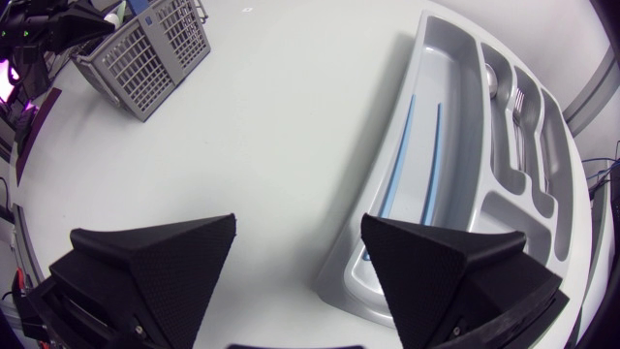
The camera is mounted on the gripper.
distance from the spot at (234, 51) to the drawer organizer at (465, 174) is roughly 31 cm
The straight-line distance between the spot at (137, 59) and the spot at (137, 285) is 24 cm.
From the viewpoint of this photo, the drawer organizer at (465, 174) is 15 cm away.
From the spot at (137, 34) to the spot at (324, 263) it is 28 cm.
